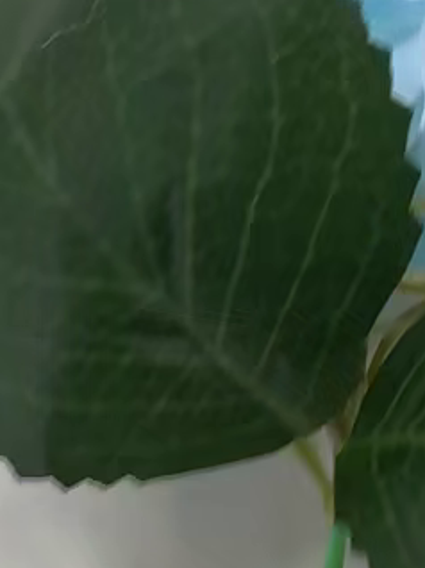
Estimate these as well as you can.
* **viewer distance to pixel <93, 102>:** 3.4 in.
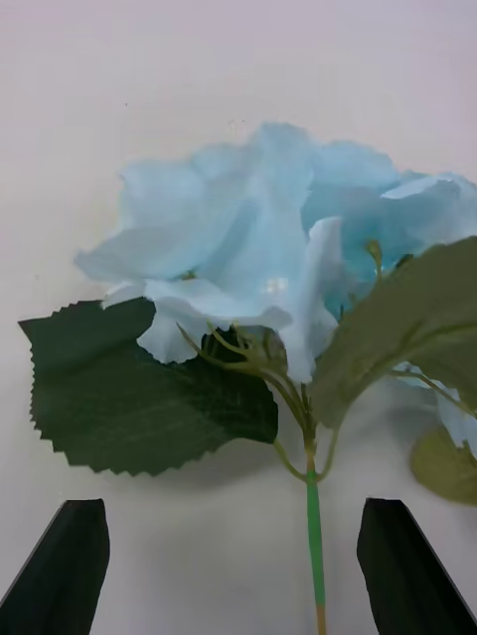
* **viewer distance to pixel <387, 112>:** 8.8 in.
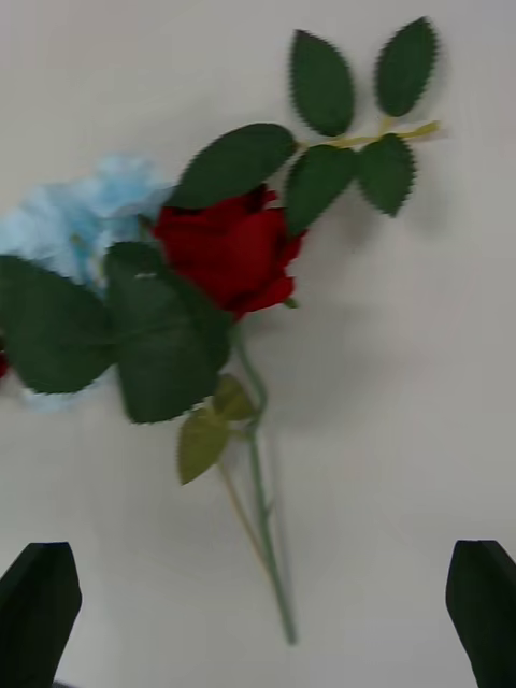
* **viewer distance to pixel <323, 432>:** 10.5 in.
